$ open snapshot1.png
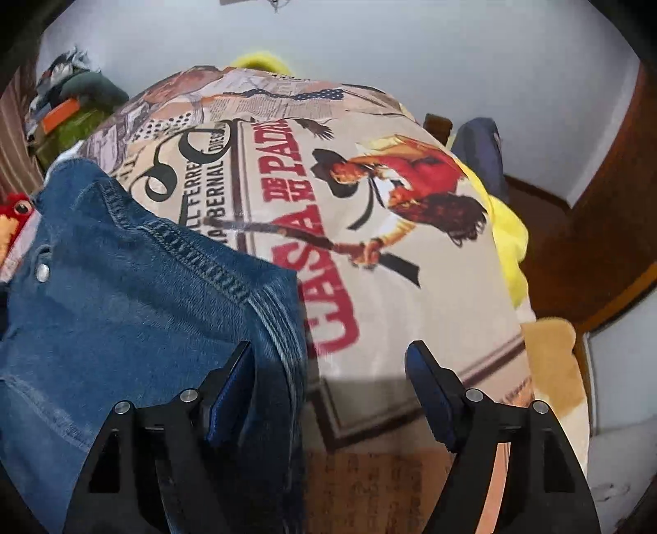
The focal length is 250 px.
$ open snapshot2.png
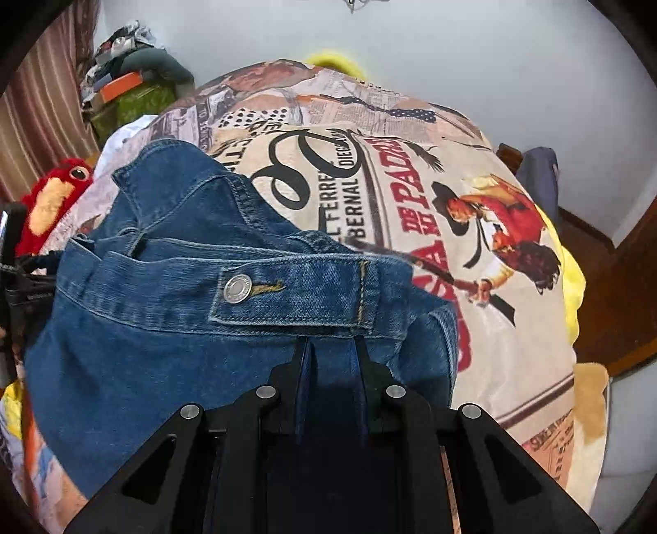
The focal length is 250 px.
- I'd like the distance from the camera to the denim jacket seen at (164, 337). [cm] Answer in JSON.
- {"result_cm": 10.9}
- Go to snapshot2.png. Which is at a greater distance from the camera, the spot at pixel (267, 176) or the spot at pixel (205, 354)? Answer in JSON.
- {"result": "spot at pixel (267, 176)"}
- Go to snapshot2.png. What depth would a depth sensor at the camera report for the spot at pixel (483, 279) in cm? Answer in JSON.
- {"result_cm": 17.3}
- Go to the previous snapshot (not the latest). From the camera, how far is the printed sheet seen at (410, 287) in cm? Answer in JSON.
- {"result_cm": 14.9}
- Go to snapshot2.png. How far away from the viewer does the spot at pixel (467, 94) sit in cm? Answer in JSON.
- {"result_cm": 80.2}
